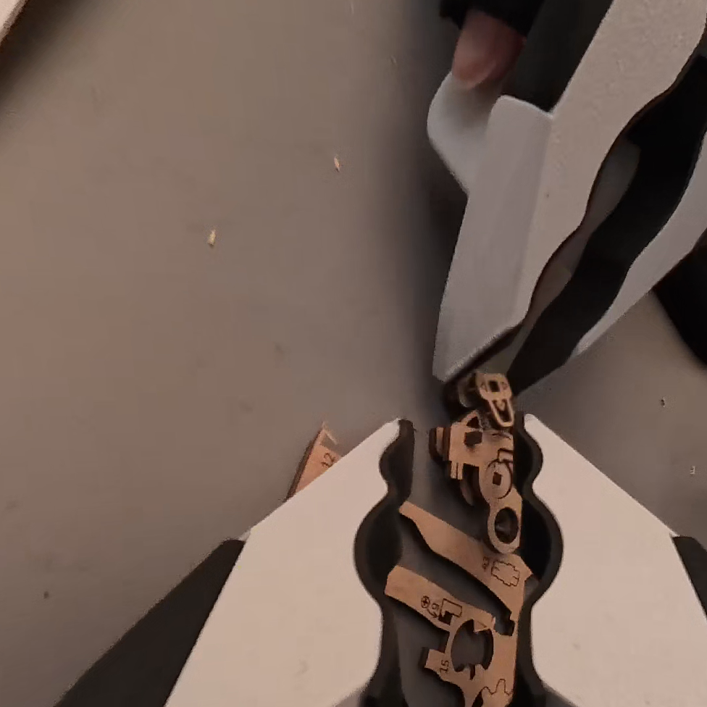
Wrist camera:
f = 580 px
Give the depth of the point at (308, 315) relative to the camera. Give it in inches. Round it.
I'd estimate 6 inches.

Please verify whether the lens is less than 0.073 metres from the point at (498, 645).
No.

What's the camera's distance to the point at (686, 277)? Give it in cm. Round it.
24 centimetres or so.

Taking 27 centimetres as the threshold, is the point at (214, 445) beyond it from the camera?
No.

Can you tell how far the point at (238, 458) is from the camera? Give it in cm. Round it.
Around 13 centimetres.

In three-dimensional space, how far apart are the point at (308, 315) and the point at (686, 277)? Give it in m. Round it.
It's about 0.18 metres.

